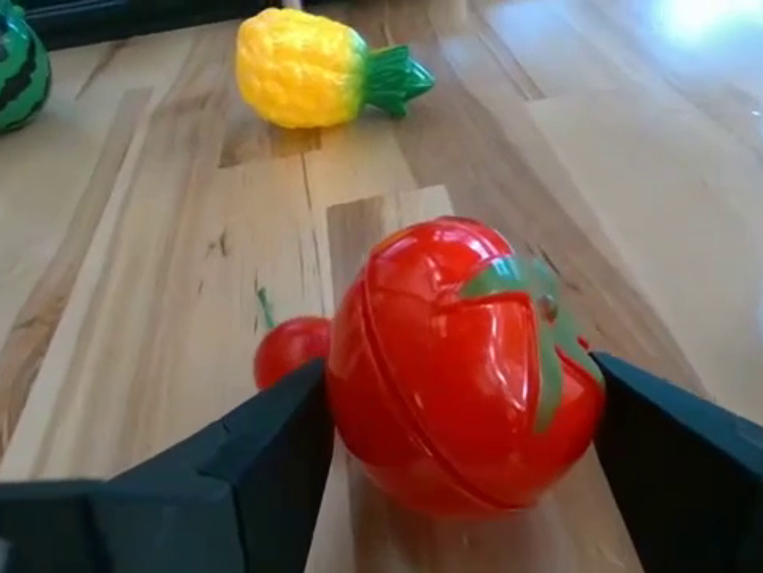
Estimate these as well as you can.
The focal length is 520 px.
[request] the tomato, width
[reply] Something like 4.4 cm.
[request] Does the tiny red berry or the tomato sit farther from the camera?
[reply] That's the tiny red berry.
